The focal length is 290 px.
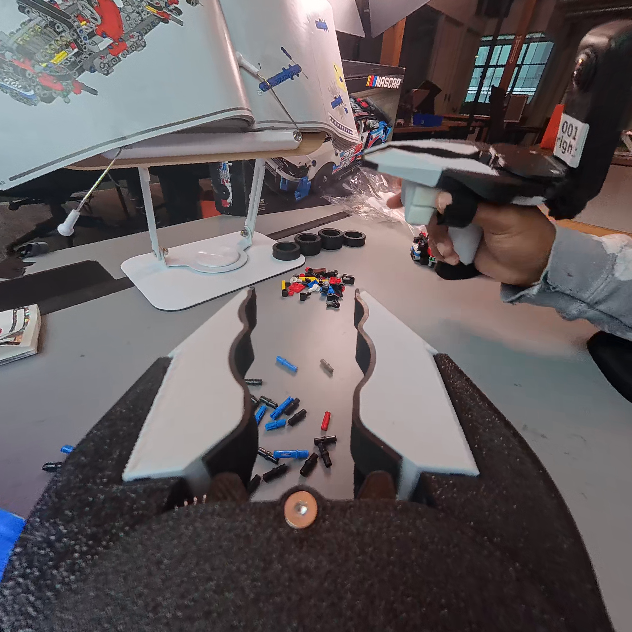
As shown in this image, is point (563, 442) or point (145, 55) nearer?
point (563, 442)

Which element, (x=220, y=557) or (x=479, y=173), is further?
(x=479, y=173)

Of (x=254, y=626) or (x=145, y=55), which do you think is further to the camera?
(x=145, y=55)

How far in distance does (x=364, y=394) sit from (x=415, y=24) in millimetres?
5930

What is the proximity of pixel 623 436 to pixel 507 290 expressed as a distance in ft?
0.48

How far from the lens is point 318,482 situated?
18.9cm

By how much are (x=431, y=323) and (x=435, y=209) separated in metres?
0.13

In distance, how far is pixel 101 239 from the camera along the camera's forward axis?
2.03m

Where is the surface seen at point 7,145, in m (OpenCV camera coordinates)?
(-0.230, -0.127, 0.220)

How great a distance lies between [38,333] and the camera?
286mm

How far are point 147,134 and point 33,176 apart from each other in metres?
0.09

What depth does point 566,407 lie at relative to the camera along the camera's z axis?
0.25 meters

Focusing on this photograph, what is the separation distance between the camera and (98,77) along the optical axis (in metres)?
0.23

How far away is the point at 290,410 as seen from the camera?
0.756 ft

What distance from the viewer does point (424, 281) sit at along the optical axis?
1.379 ft

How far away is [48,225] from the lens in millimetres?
1908

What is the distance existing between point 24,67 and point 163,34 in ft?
0.35

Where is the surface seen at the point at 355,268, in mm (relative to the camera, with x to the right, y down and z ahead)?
(61, -71, 445)

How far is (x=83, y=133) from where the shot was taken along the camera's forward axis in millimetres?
231

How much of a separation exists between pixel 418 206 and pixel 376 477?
254mm

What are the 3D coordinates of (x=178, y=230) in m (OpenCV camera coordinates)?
(-0.247, -0.154, 0.530)

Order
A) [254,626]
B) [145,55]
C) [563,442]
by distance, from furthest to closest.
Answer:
[145,55] → [563,442] → [254,626]

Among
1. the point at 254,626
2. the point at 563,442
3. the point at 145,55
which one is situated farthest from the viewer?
the point at 145,55
